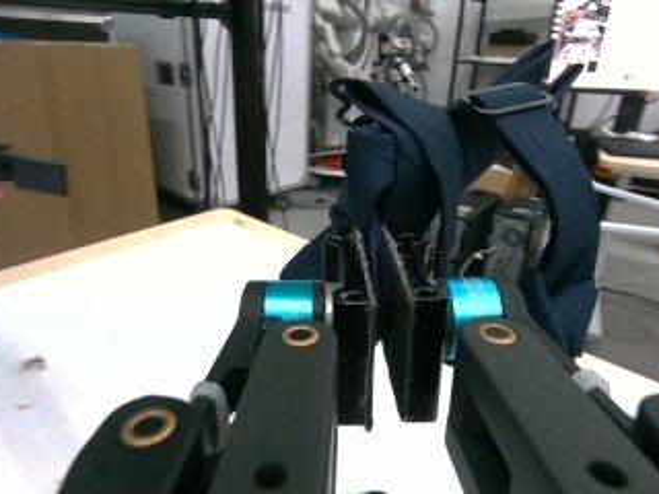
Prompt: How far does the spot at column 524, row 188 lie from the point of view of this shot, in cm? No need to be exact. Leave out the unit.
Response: 253

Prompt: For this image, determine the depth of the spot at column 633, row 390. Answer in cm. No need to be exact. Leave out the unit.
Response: 41

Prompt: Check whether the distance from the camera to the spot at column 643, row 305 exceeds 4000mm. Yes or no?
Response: no

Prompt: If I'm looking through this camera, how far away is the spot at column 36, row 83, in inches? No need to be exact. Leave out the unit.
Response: 63

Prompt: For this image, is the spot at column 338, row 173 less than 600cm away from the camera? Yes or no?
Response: yes

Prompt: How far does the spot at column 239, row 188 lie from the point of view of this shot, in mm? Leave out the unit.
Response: 1548

